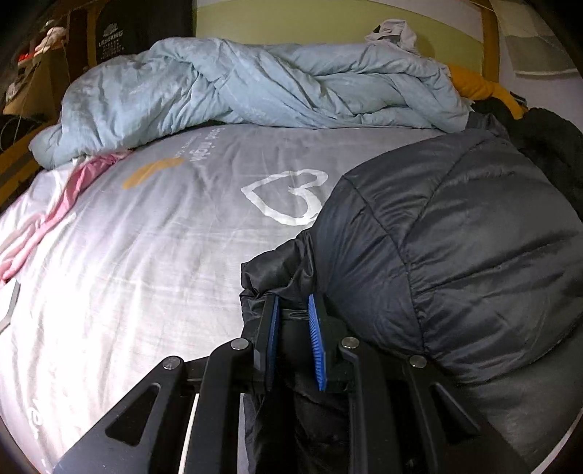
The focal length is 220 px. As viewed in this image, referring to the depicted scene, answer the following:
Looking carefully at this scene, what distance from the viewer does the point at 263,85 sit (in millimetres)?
426

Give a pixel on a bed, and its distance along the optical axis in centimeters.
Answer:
(138, 263), 18.0 centimeters

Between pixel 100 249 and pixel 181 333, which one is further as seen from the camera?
pixel 100 249

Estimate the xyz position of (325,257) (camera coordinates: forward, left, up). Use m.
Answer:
(0.121, -0.019, -0.008)

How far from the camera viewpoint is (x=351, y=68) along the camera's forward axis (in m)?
0.46

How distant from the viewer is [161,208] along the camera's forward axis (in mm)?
255

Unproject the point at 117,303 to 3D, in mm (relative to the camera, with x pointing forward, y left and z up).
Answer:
(143, 146, -52)

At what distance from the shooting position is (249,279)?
139 mm

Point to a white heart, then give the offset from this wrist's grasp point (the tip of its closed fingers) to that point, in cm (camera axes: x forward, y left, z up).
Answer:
(292, 197), offset (14.4, -0.3, 9.2)

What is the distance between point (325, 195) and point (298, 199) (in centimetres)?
3.4

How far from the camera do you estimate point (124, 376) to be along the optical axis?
3.93 inches

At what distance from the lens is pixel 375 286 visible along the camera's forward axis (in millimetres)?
91

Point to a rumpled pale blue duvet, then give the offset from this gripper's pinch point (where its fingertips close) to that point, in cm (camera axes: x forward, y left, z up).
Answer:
[254, 83], offset (29.8, 8.3, 41.3)

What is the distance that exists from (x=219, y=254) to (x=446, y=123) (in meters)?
0.75

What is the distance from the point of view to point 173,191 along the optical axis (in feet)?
0.95

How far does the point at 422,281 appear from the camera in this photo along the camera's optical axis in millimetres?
78

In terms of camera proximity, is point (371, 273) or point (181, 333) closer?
point (371, 273)

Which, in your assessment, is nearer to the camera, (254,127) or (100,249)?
(100,249)

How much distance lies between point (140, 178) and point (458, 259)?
459mm

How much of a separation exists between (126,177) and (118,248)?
0.26m
